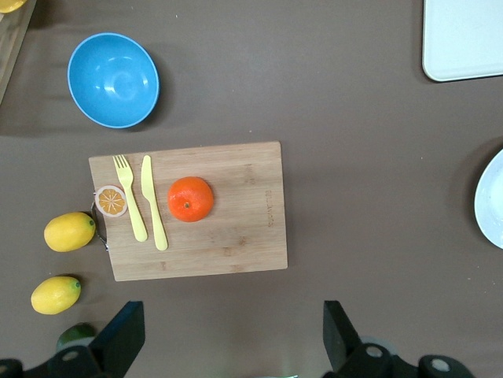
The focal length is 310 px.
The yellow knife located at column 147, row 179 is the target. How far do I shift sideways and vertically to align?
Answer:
Left by 0.18 m; up by 0.05 m.
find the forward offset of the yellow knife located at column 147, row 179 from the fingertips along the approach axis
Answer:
0.37 m.
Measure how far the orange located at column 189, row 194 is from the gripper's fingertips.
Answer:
0.34 m.
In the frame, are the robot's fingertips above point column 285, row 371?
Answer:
Yes.
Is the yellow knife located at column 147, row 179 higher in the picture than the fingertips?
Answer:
Yes.
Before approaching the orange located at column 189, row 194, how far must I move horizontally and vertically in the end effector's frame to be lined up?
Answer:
Left by 0.09 m; up by 0.03 m.
